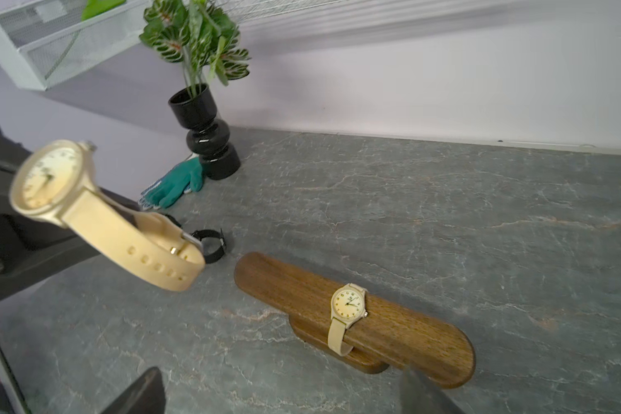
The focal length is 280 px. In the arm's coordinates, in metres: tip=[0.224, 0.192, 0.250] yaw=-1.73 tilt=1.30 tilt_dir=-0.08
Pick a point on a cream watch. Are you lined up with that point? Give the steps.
Cream watch: at (54, 193)
Going straight down, the gripper lands: below the picture
Gap right in the picture ≈ -0.056 m
Gap up in the picture ≈ 0.037 m
Picture right, in the arm's axes = (cos(yaw), sin(yaw)) = (cos(-1.73), sin(-1.73)) = (-0.159, -0.987)
Picture up, in the arm's axes = (-sin(yaw), cos(yaw)) = (0.987, -0.159)
Move = gap right × picture right + gap up × picture up = -0.056 × (-0.159, -0.987) + 0.037 × (0.987, -0.159) = (0.045, 0.049) m
New position = tip + move = (0.224, 0.192) + (0.045, 0.049) = (0.269, 0.241) m
Distance to move = √(0.045² + 0.049²) = 0.067 m
Lined up (within 0.02 m)? 0.067 ≥ 0.02, so no
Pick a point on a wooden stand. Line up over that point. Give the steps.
Wooden stand: at (397, 336)
Going straight down, the gripper lands: below the picture
Gap right in the picture ≈ 0.062 m
Gap up in the picture ≈ 0.085 m
Picture right, in the arm's axes = (cos(yaw), sin(yaw)) = (cos(-1.73), sin(-1.73)) = (-0.159, -0.987)
Picture up, in the arm's axes = (-sin(yaw), cos(yaw)) = (0.987, -0.159)
Move = gap right × picture right + gap up × picture up = 0.062 × (-0.159, -0.987) + 0.085 × (0.987, -0.159) = (0.074, -0.075) m
New position = tip + move = (0.224, 0.192) + (0.074, -0.075) = (0.298, 0.117) m
Distance to move = √(0.074² + (-0.075)²) = 0.105 m
Lined up to begin with (within 0.02 m)? 0.105 ≥ 0.02, so no
